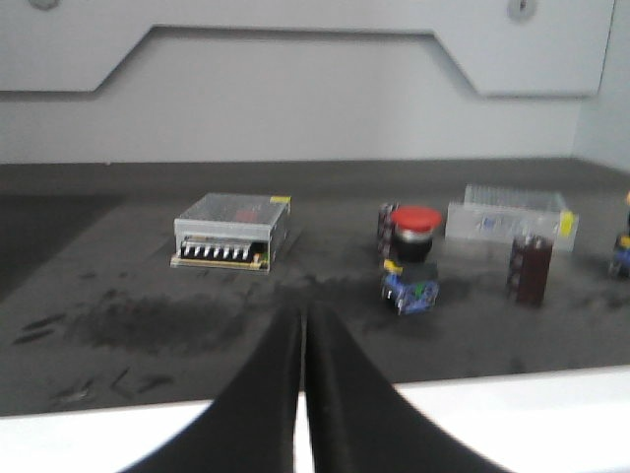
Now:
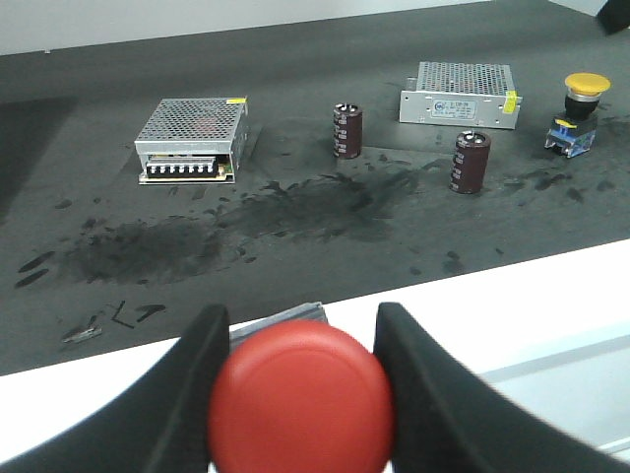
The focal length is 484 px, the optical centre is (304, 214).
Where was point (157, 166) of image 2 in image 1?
[192, 246]
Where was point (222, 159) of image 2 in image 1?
[259, 248]
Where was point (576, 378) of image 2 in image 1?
out of view
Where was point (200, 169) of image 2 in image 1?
[235, 253]
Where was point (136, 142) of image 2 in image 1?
[176, 221]
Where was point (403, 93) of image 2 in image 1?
[449, 207]
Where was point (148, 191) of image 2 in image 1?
[177, 272]
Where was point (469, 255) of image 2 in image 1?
[536, 364]
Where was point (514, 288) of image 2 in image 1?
[601, 393]
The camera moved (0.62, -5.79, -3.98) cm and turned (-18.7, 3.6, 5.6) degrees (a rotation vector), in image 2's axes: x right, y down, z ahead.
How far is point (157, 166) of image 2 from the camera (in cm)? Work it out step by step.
Same point in image 1: (192, 246)
Lens distortion: small
Without the rotation = (192, 246) rotated by (18.7, -3.6, -5.6) degrees = (151, 98)
Parallax in y = 98 - 166 = -68 px
Pixels from centre = 98 - 214 = -116 px
Depth = (focal length × move down - pixels from centre × move ahead) / parallax = (484 × (-5.79) - (-116) × (-3.98)) / (-68) = (-2802.36 - 461.68) / (-68) = -3264.04 / (-68) = 48.0 cm
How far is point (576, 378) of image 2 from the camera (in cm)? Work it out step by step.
Same point in image 1: out of view, so can't triangulate
Depth by eye ≈ 30.7 cm
